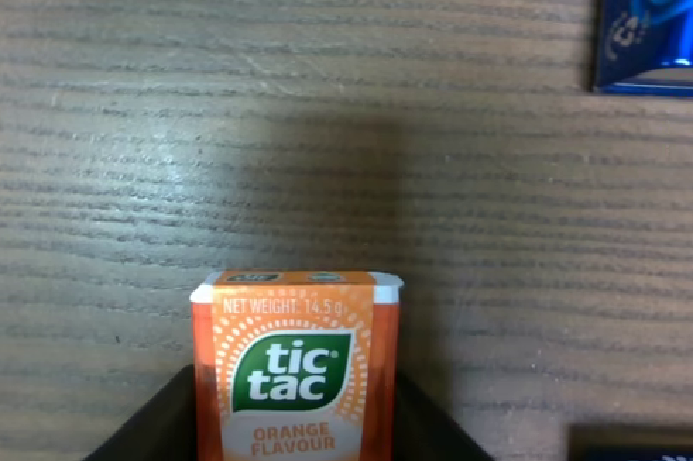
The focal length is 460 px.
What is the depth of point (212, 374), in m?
0.077
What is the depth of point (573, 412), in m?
0.098
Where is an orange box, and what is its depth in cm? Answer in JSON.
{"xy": [297, 327], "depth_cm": 7.6}
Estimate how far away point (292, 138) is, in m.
0.093
